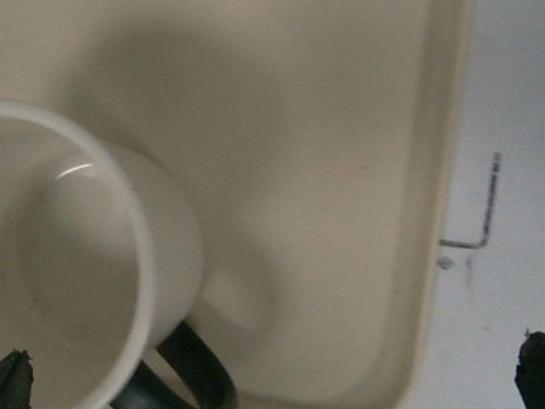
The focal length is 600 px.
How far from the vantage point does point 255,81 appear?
0.243m

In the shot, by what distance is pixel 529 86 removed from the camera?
23.7 cm

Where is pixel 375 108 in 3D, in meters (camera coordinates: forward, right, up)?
(0.240, 0.039, 0.037)

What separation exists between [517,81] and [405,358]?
0.370 feet

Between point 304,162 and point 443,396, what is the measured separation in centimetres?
10.5

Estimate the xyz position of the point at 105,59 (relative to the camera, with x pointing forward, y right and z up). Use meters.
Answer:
(0.248, -0.071, 0.062)

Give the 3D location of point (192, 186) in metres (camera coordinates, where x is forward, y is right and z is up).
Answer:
(0.243, -0.033, 0.007)

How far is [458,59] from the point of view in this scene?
236 mm

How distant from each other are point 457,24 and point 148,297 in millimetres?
158

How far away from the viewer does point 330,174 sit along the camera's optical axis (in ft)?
0.787

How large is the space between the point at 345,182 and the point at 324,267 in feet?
0.113

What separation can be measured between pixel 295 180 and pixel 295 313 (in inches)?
2.09

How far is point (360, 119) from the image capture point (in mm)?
240

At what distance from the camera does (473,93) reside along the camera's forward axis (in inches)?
9.38

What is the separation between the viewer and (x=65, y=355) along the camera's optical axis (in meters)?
0.233

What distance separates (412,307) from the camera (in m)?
0.231

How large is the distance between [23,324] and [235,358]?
8.9 centimetres

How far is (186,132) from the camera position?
24.4 cm
